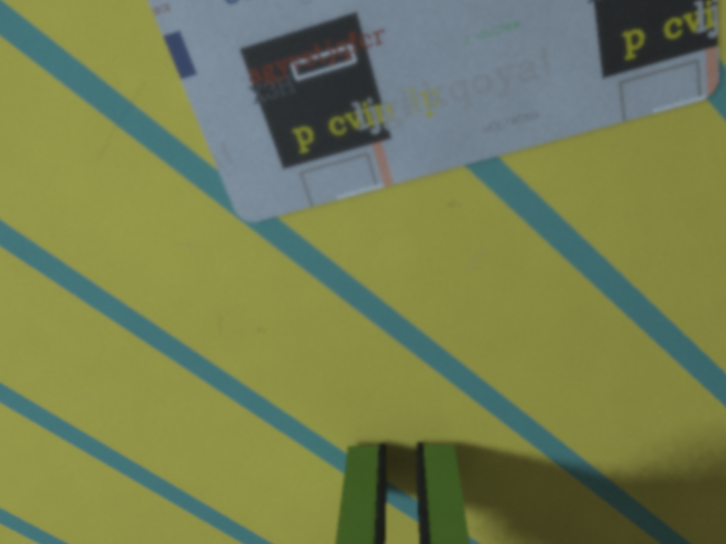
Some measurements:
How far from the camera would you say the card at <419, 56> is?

roughly 84 mm

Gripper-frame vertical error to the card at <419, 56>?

86 mm up

